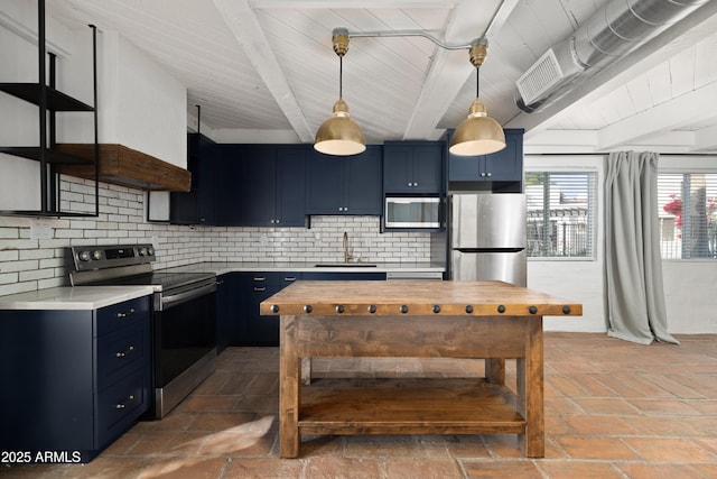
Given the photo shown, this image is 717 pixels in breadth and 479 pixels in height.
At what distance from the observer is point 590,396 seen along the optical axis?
3.00 meters

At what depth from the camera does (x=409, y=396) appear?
2537 millimetres

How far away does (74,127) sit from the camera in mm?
2510

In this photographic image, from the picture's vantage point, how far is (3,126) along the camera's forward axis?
2.13m

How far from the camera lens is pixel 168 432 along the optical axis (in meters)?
2.46

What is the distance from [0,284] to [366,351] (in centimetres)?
217

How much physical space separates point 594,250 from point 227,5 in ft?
17.1

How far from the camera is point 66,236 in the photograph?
103 inches

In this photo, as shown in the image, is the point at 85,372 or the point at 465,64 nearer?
the point at 85,372

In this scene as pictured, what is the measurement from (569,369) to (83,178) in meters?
4.54

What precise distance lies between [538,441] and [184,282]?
270 centimetres

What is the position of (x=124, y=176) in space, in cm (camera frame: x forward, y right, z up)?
(257, -164, 44)

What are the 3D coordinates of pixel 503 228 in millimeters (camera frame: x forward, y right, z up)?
(4184, 1657, 128)

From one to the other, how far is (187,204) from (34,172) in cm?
170

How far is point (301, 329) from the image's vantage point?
2.18 meters

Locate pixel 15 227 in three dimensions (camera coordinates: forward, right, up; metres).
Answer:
(2.24, -2.10, 0.08)

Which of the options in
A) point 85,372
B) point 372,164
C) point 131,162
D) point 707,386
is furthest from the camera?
point 372,164

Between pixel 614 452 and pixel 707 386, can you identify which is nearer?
pixel 614 452

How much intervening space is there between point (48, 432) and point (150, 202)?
82.7 inches

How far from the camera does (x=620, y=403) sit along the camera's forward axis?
9.46ft

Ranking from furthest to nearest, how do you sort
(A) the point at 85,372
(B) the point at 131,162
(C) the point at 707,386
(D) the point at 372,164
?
(D) the point at 372,164
(C) the point at 707,386
(B) the point at 131,162
(A) the point at 85,372

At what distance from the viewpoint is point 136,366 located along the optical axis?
243cm

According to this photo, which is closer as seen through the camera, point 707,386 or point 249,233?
point 707,386
